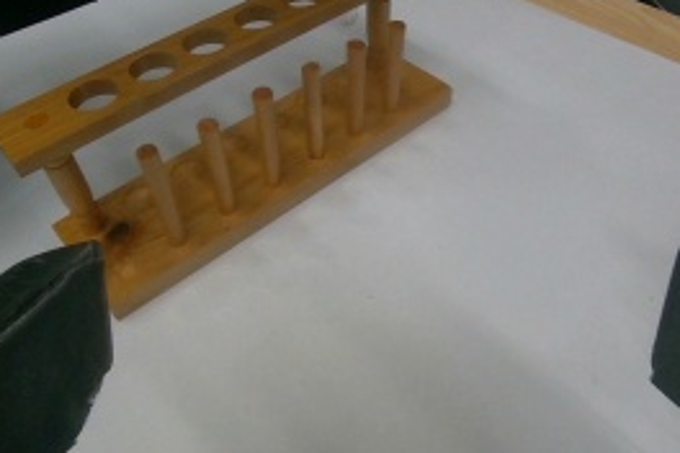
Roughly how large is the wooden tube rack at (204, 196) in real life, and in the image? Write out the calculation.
Physical size ≈ 21.3 cm
Edges: (70, 209), (387, 6)
Size in pixels = √((387 − 70)² + (209 − 6)²) = 376 px
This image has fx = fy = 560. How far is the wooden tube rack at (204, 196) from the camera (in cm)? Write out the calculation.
Depth = focal length × physical size / size in pixels = 560 × 21.3 / 376 = 31.7 cm
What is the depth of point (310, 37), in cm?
42.3
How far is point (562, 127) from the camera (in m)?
0.34
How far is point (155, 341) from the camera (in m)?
0.26
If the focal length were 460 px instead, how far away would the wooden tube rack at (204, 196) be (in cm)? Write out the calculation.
Depth = focal length × physical size / size in pixels = 460 × 21.3 / 376 = 26.1 cm
